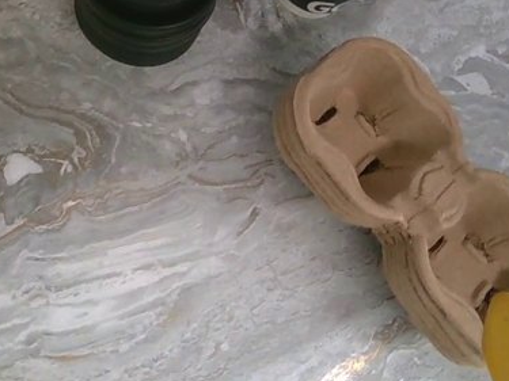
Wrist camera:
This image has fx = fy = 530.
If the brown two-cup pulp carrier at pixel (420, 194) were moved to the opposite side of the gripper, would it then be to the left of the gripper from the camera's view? yes
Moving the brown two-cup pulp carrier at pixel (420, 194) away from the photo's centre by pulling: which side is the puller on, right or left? right
